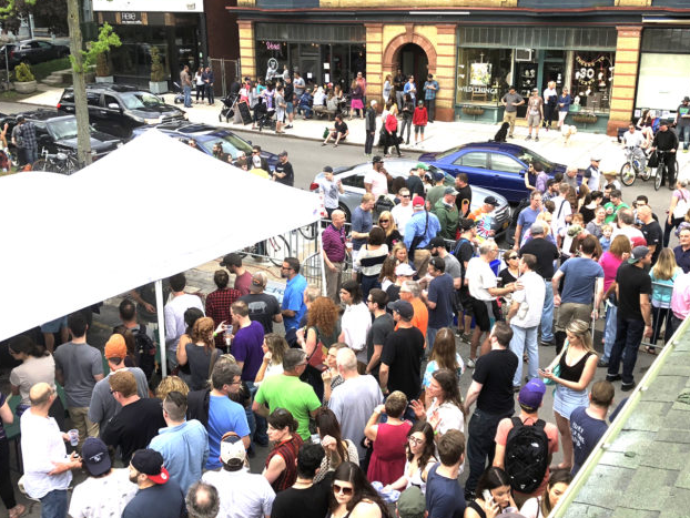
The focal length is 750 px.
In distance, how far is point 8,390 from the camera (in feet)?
32.0

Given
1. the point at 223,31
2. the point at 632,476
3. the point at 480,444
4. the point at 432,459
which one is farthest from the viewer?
the point at 223,31

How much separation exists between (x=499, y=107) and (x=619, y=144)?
5.14 m

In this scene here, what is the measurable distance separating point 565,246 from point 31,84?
33498 millimetres

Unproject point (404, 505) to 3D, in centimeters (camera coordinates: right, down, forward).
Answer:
(37, 152, 465)

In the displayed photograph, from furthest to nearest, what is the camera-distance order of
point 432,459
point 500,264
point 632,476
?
point 500,264 > point 432,459 > point 632,476

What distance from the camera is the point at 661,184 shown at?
20083 millimetres

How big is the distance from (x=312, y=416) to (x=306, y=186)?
13.6 metres

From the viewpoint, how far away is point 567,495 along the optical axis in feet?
11.0

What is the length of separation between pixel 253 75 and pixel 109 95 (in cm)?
953

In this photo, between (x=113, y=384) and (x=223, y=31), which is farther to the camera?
(x=223, y=31)

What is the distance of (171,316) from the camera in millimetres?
9022

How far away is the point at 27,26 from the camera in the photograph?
187 ft

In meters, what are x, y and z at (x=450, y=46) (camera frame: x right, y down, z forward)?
(3.91, -7.87, 28.04)

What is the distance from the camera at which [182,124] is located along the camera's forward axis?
20.6 metres

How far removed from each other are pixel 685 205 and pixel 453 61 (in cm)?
1673

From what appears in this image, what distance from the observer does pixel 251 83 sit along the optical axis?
3047cm

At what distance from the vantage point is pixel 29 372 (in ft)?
25.0

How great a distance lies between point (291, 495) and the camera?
5.30 meters

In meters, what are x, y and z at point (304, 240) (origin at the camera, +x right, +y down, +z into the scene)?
(-0.76, -0.35, 14.23)

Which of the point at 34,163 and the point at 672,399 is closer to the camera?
the point at 672,399

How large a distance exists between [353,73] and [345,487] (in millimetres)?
28201

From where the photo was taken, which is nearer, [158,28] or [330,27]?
[330,27]
